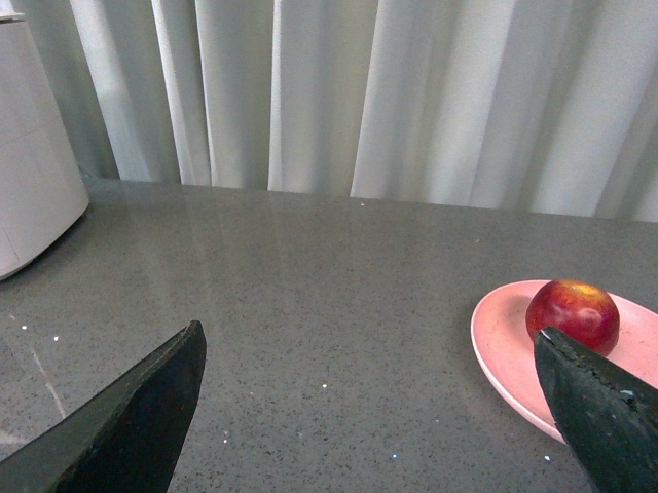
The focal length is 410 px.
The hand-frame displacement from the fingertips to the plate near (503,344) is 17.4cm right, 22.7cm down and 24.4cm forward.
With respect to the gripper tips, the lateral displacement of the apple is 22.1cm right.
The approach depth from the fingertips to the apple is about 22.5cm.
